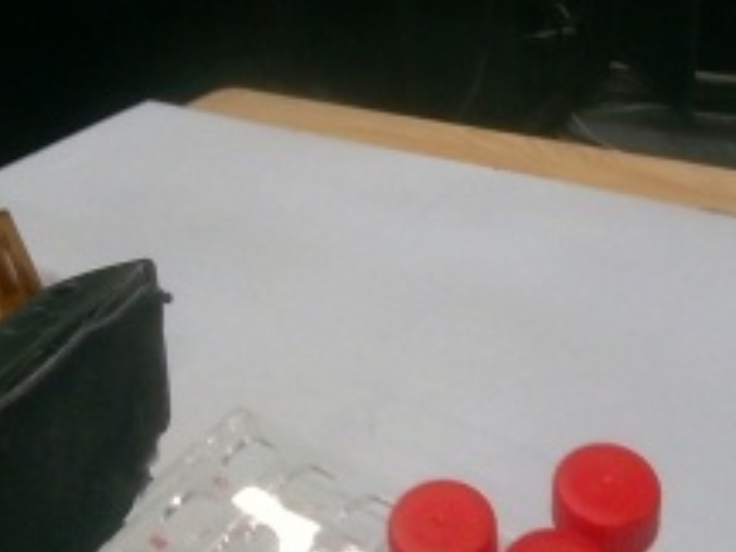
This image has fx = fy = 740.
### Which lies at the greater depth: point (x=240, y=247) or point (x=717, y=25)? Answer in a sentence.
That would be point (x=717, y=25).

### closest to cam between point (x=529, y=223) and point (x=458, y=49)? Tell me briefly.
Point (x=529, y=223).

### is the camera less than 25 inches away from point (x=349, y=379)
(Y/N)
Y.

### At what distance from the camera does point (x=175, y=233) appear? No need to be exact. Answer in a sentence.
It's about 21 inches away.

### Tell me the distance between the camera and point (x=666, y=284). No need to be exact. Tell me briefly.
Approximately 15 inches.

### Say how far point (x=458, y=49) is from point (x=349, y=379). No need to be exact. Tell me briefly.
About 55 inches, straight-line.

